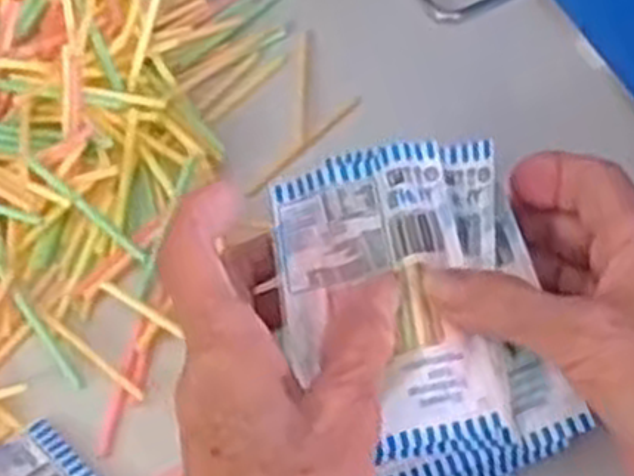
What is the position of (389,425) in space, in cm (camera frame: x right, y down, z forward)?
(2.4, 6.1, 36.4)

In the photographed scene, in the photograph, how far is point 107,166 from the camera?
46.4cm

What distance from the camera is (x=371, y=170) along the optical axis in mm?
396

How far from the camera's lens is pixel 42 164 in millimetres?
459

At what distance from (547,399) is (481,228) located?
0.209 ft

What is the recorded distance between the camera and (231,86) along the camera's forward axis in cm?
49.2

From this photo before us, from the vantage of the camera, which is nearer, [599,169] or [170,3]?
[599,169]

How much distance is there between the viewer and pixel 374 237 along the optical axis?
0.39 meters

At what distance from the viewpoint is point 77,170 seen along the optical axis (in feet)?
1.51

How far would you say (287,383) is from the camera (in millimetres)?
334

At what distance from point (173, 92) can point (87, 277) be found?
0.09 metres

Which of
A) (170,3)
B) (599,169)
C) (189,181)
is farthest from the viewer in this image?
(170,3)

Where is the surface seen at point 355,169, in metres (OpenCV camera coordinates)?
(0.014, -0.024, 0.399)

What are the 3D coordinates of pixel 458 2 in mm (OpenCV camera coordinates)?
(63, -103, 503)

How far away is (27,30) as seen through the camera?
48.5cm

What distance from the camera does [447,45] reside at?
1.624ft

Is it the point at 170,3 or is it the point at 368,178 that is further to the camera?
the point at 170,3

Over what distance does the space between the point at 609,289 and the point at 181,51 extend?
0.23m

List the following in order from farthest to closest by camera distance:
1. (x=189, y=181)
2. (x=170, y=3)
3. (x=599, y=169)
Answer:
(x=170, y=3), (x=189, y=181), (x=599, y=169)

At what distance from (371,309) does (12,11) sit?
22.3 centimetres

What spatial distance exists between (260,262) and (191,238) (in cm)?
4.7

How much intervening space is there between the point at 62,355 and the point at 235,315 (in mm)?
114
